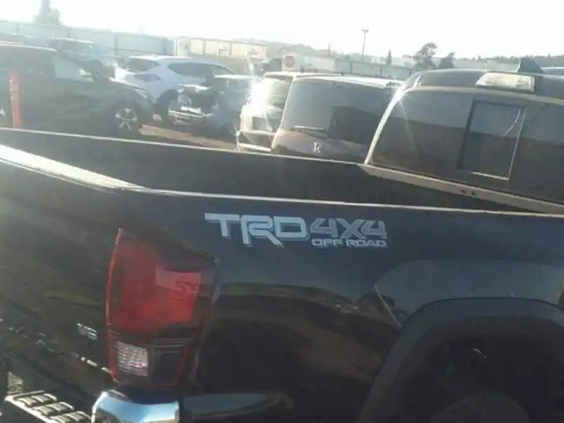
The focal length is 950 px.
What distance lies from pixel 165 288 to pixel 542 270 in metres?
1.49

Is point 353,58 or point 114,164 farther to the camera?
point 353,58

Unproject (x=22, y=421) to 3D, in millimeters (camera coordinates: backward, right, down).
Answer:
(-3062, -799, 657)

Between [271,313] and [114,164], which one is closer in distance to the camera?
[271,313]

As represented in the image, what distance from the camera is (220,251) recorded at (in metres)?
2.71

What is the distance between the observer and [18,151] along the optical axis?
3610 millimetres

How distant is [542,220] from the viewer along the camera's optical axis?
350 centimetres

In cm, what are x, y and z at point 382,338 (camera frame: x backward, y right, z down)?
(-301, 32, 40)

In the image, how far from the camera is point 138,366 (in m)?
2.70

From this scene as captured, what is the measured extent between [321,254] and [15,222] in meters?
1.04

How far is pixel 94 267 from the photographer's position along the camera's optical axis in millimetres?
2851

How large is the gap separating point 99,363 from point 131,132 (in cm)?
1603

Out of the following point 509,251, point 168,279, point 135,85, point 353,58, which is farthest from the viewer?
point 353,58

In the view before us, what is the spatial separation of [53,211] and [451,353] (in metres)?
1.43

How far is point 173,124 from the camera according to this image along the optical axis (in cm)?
2316

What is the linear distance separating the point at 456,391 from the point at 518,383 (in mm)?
442

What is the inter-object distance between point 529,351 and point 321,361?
101 centimetres

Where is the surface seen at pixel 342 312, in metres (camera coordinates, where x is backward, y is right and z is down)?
(-2.92, 0.18, 0.31)

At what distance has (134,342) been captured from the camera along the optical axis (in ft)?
8.86

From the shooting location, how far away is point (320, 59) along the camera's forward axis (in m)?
44.7

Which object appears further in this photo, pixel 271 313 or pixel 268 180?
pixel 268 180

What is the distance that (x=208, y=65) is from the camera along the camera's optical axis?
25.7m

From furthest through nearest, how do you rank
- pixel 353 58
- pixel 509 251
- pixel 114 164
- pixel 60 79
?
1. pixel 353 58
2. pixel 60 79
3. pixel 114 164
4. pixel 509 251
